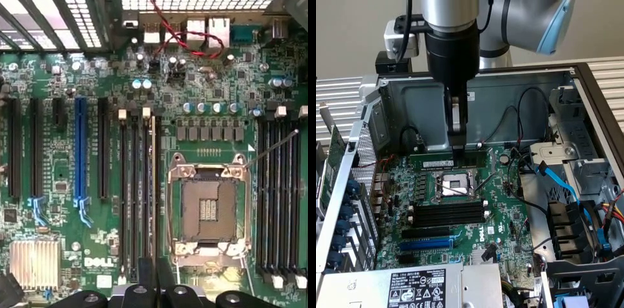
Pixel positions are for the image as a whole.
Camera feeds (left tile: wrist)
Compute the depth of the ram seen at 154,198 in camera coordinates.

Roughly 0.264 m

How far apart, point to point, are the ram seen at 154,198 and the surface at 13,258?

Roughly 0.138 m

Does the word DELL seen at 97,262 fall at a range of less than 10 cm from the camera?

No

